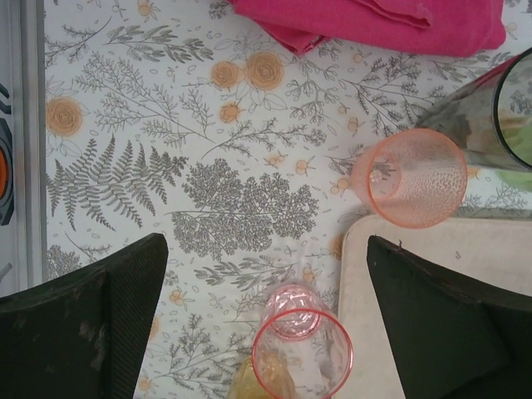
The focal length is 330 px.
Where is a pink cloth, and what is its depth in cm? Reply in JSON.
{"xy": [457, 28], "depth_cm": 30.5}
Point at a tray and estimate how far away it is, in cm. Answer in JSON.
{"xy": [488, 249], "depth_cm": 34.6}
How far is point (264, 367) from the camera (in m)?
0.294
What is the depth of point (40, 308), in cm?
6.7
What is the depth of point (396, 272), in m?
0.115
